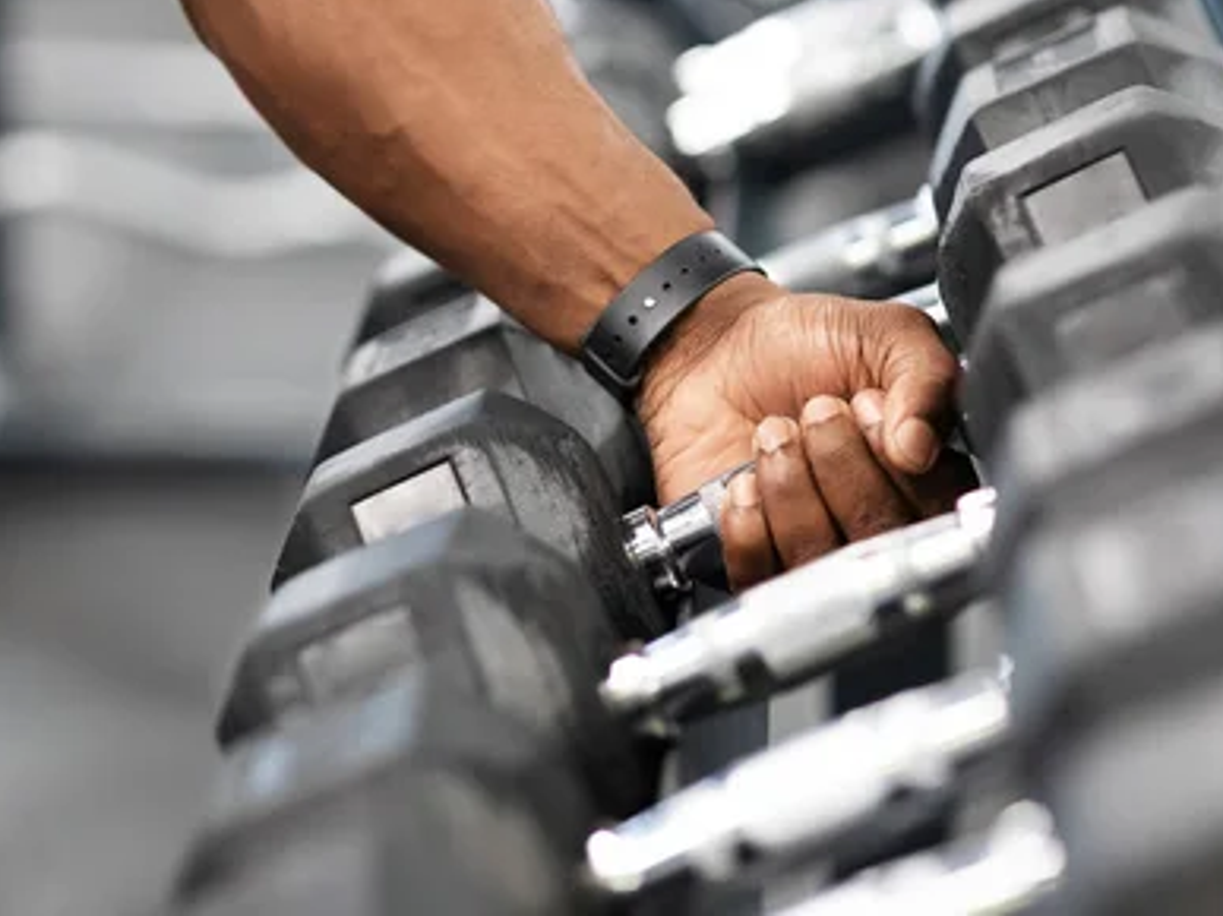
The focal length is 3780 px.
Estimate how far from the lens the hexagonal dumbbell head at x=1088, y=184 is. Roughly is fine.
113 cm

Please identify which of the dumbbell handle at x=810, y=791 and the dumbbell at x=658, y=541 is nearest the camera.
The dumbbell handle

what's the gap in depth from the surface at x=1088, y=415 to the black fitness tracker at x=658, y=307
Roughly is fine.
35 cm

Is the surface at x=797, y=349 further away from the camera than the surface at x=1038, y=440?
Yes

